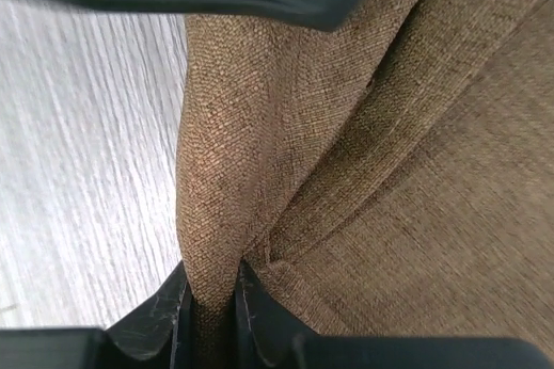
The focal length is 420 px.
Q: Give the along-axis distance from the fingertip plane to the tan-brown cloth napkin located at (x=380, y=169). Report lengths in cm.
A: 1.4 cm
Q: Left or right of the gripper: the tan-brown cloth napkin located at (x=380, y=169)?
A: right
